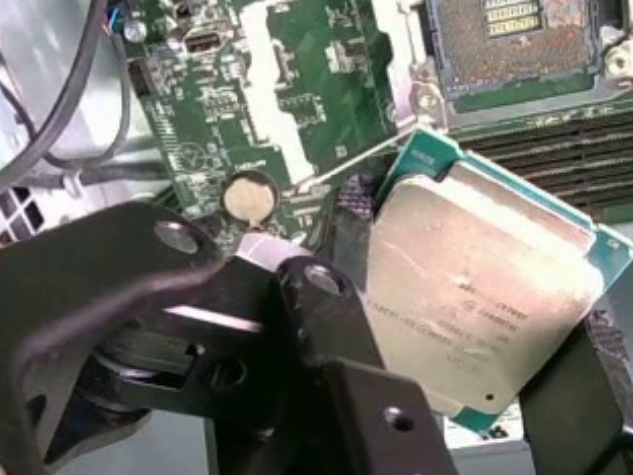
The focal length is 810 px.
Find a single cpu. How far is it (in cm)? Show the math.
Position in the image: (475, 287)
Edge pixels: (373, 215), (559, 342)
Apparent size = √((559 - 373)² + (342 - 215)²) = 225 px
Real size ≈ 4.3 cm
Distance = focal length × real size / apparent size = 810 × 4.3 / 225 = 15.5 cm
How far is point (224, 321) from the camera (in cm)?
10.8
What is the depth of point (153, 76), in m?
0.30
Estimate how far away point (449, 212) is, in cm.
14.1
